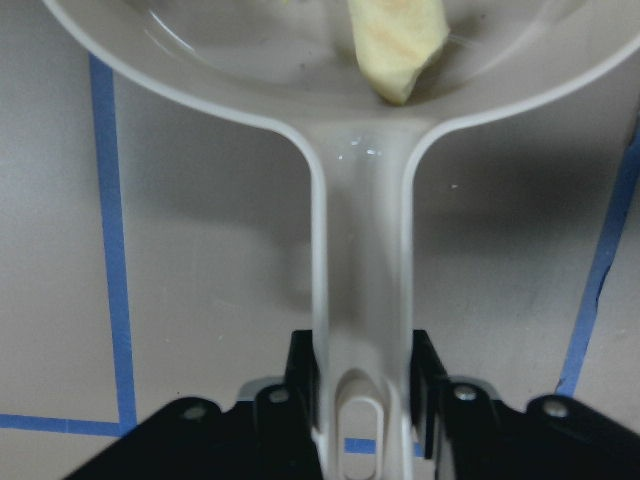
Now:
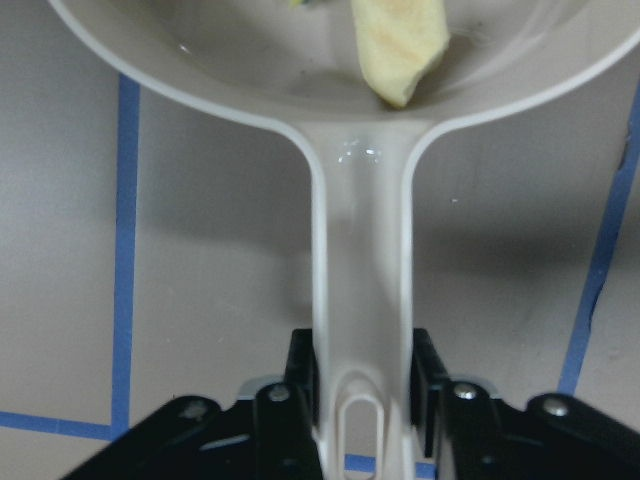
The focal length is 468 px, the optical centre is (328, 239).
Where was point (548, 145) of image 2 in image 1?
[553, 122]
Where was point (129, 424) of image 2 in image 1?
[137, 421]
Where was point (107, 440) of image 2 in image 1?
[117, 437]
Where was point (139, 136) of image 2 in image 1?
[118, 134]
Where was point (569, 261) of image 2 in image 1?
[575, 242]
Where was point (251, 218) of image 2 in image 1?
[242, 214]
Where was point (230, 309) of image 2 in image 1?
[228, 306]
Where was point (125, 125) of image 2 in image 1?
[102, 123]
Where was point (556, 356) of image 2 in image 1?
[562, 337]
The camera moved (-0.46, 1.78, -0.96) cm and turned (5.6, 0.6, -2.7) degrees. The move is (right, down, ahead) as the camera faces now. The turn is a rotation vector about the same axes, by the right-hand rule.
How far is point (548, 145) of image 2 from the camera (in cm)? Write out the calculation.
In image 1: (553, 122)
Lens distortion: small
With the camera's turn undone = (553, 122) rotated by (-5.6, -0.6, 2.7) degrees = (547, 180)
Shift in y = 180 - 145 = 35 px
Pixels from centre = 180 - 239 = -59 px
Depth = (focal length · move down - pixels from centre · move ahead) / shift = (468 · 1.78 - (-59) · (-0.96)) / 35 = (833.04 - 56.64) / 35 = 776.4 / 35 = 22.2 cm
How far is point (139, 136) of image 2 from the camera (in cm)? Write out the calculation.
In image 1: (118, 134)
Lens distortion: small
With the camera's turn undone = (118, 134) rotated by (-5.6, -0.6, 2.7) degrees = (120, 171)
Shift in y = 171 - 136 = 35 px
Pixels from centre = 171 - 239 = -68 px
Depth = (focal length · move down - pixels from centre · move ahead) / shift = (468 · 1.78 - (-68) · (-0.96)) / 35 = (833.04 - 65.28) / 35 = 767.76 / 35 = 21.9 cm
